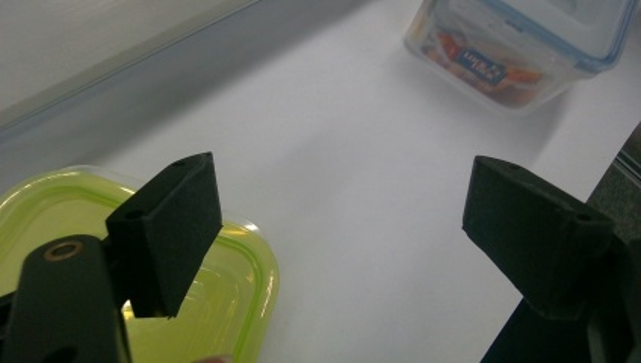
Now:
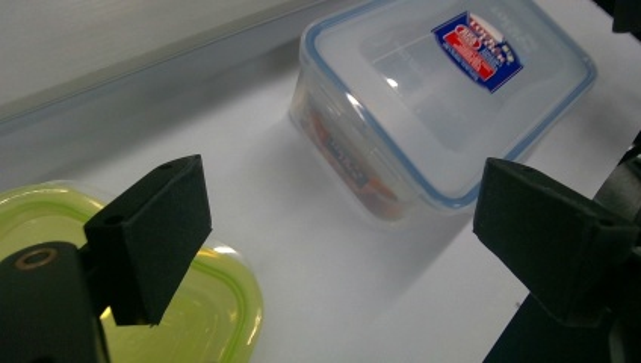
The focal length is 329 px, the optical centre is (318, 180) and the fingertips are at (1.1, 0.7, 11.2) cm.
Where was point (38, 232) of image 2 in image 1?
[63, 218]
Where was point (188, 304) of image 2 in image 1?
[209, 276]
